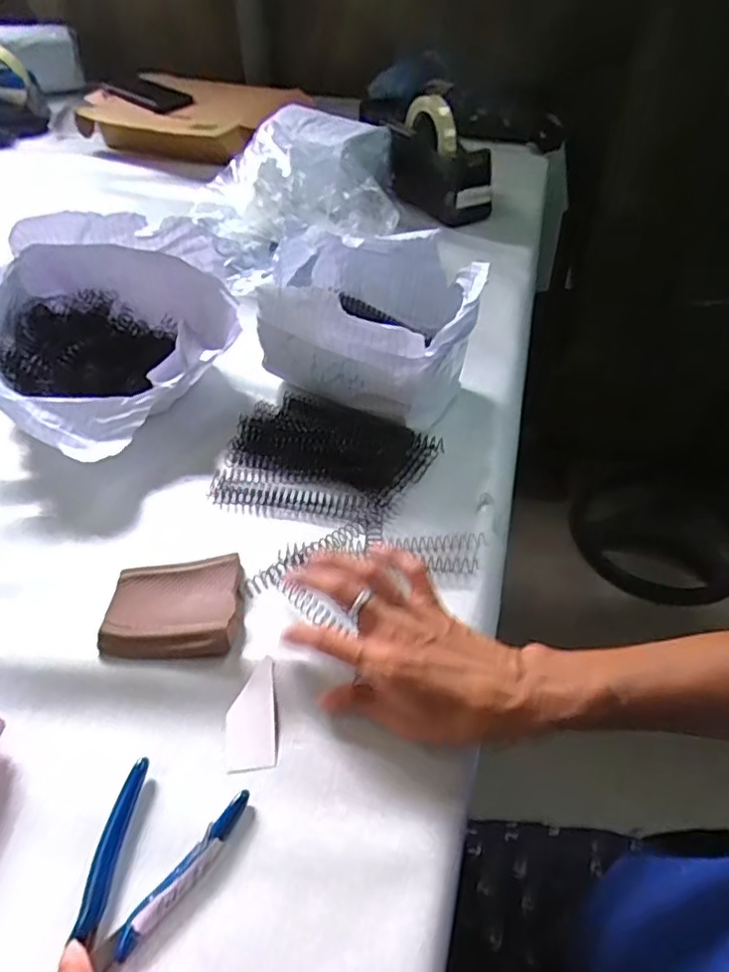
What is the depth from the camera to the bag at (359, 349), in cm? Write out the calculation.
Edge pixels: (256, 320), (477, 320)
Physical size across the view: about 21.0 cm
Size in the image = 477 - 256 = 221 px
Focal length: about 620 px
Depth = focal length * physical size / size in the image = 620 * 21.0 / 221 = 58.9 cm
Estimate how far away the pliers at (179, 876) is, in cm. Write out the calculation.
Edge pixels: (67, 949), (248, 792)
Physical size across the view: about 12.8 cm
Size in the image = sqrt((248 - 67)^2 + (949 - 792)^2) = 240 px
Depth = focal length * physical size / size in the image = 620 * 12.8 / 240 = 33.1 cm
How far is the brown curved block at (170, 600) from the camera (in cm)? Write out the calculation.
Edge pixels: (108, 607), (241, 607)
Physical size across the view: about 9.4 cm
Size in the image = 241 - 108 = 133 px
Depth = focal length * physical size / size in the image = 620 * 9.4 / 133 = 43.8 cm
